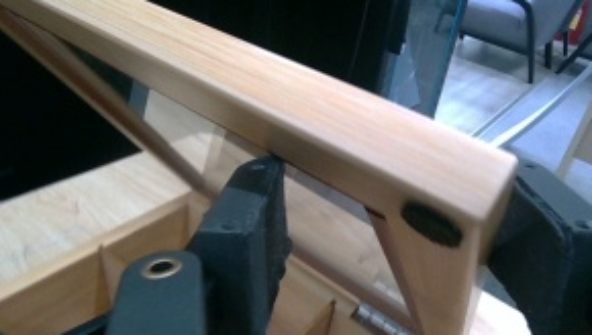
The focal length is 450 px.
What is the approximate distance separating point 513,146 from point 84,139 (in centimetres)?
180.9

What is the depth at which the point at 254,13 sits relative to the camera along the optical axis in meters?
1.385

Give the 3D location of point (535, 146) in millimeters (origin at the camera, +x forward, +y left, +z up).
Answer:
(2067, -1188, 106)

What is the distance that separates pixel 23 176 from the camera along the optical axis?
3.754 ft

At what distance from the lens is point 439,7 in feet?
5.494

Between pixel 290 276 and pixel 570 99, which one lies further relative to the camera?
pixel 570 99

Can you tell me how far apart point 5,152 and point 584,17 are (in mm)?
3501

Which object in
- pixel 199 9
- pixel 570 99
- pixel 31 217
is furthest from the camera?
pixel 570 99

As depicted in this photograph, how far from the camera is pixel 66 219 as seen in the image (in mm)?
432

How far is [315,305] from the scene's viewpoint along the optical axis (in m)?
0.285

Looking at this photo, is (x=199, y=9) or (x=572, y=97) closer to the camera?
(x=199, y=9)

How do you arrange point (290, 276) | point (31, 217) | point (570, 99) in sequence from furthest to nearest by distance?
point (570, 99)
point (31, 217)
point (290, 276)

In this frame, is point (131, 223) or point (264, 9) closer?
point (131, 223)

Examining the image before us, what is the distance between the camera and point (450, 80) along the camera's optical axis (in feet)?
8.873

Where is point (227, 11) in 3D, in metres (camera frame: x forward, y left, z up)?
(1.332, 0.196, 0.460)

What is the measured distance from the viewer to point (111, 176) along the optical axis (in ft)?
1.608

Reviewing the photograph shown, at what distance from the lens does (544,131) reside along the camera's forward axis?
2.204 metres

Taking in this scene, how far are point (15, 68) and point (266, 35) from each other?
26.54 inches

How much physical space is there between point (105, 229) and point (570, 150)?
138.0 cm

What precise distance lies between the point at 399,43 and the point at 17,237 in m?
1.203

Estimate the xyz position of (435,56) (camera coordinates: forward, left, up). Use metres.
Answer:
(1.856, -0.607, 0.482)

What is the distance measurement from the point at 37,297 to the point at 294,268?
15.3 centimetres

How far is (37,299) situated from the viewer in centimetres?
28.6
